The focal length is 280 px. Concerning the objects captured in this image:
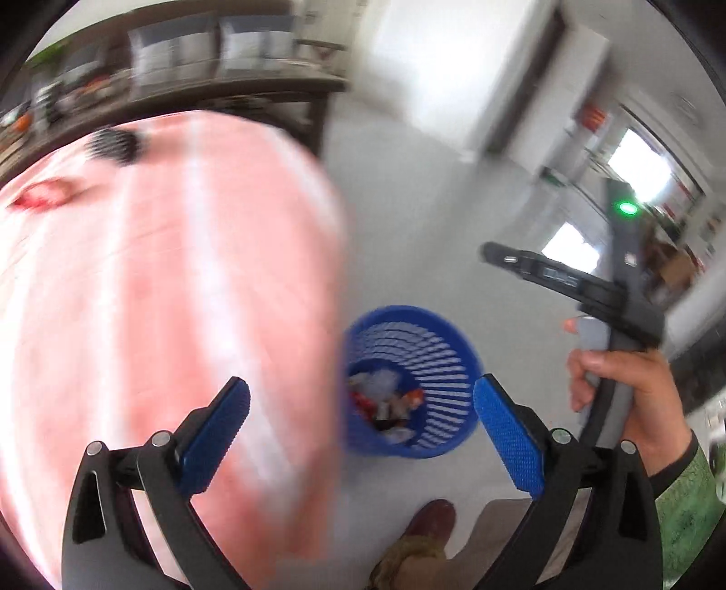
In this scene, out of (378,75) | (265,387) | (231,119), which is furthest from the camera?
(378,75)

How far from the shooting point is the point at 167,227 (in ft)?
0.56

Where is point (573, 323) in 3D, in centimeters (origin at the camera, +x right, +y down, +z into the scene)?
(17.4, 1.6, 18.1)

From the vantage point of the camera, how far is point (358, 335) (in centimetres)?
46.2

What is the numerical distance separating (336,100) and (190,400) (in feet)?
9.33

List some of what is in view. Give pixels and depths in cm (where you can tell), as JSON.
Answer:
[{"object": "orange-and-white striped cloth", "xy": [159, 295], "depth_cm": 13.9}, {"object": "green sleeve", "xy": [685, 504]}, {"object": "shoe", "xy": [431, 522], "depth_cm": 42.8}]

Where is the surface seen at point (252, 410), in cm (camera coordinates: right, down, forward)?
(-5.3, 5.2, 12.0)

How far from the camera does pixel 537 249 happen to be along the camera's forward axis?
142.1cm

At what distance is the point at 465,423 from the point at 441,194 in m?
1.29

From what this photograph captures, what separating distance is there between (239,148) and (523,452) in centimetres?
36.6

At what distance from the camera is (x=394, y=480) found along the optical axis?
1.695 feet

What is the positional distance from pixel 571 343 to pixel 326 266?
1282mm

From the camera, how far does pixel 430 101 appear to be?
1882 millimetres

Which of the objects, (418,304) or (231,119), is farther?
(418,304)

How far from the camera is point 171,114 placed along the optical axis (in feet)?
1.00

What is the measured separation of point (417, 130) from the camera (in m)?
2.12

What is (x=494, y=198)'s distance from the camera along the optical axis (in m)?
1.65

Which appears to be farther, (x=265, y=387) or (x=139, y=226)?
(x=139, y=226)
